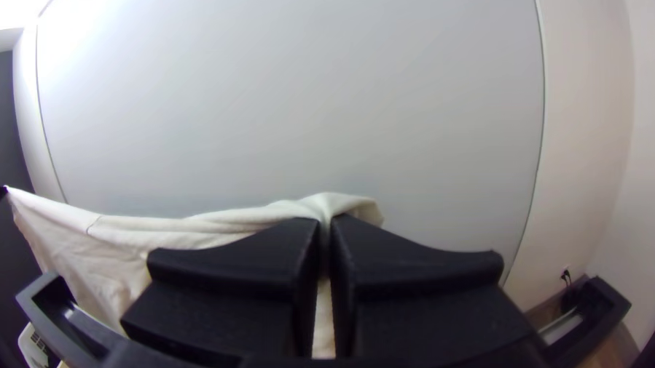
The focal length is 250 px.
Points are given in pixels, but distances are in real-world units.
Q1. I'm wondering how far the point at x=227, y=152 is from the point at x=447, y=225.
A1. approx. 609 mm

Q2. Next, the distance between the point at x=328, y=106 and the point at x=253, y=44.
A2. approx. 209 mm

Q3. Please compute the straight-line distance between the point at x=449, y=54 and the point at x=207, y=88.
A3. approx. 550 mm

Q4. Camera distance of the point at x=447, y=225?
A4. approx. 644 mm

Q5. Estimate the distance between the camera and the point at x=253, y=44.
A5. approx. 445 mm

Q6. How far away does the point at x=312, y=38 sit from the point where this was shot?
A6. approx. 443 mm

